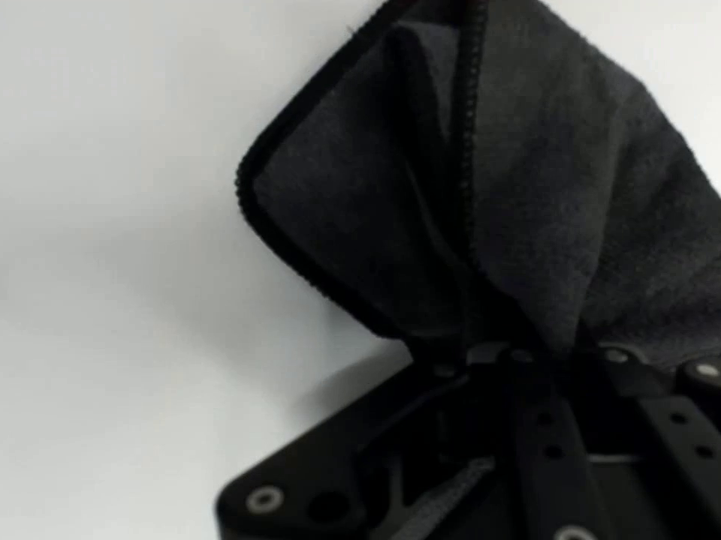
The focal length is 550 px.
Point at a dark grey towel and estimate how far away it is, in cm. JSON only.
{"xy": [475, 186], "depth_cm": 14.0}
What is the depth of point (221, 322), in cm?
18.4
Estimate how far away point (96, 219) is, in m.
0.179
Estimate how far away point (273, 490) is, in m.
0.086
